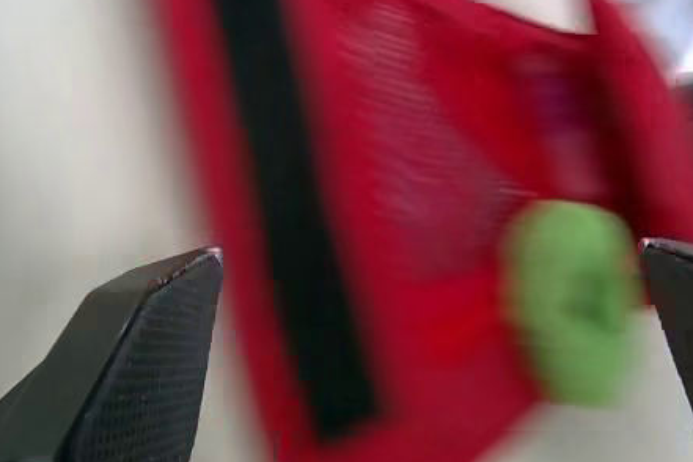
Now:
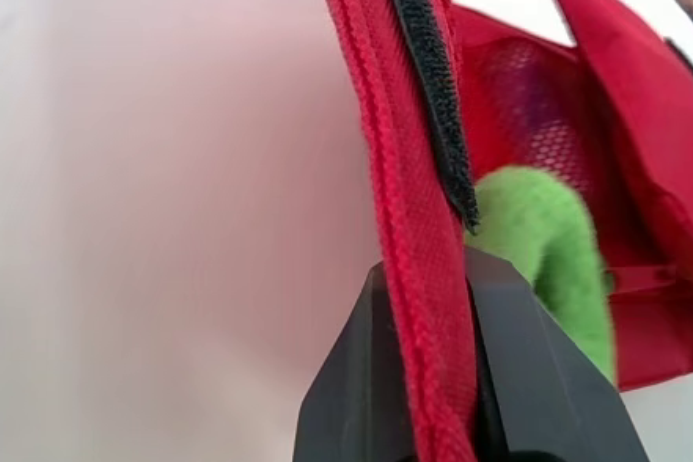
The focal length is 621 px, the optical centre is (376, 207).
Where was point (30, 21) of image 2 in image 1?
out of view
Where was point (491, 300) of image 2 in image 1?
on the gripper
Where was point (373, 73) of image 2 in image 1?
moved
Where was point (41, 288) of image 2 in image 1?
out of view
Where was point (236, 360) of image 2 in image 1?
out of view
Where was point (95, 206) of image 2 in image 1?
out of view
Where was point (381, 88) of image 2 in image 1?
moved
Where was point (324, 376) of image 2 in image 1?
on the gripper
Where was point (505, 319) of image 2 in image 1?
on the gripper
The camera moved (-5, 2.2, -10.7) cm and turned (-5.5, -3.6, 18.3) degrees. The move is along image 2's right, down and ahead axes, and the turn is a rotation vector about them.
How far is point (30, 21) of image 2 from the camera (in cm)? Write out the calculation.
Match in image 1: out of view, so can't triangulate
Depth by eye ≈ 15.7 cm
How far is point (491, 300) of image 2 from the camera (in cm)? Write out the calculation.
Match in image 1: it moves with the camera, so can't triangulate
Depth by eye ≈ 7.3 cm
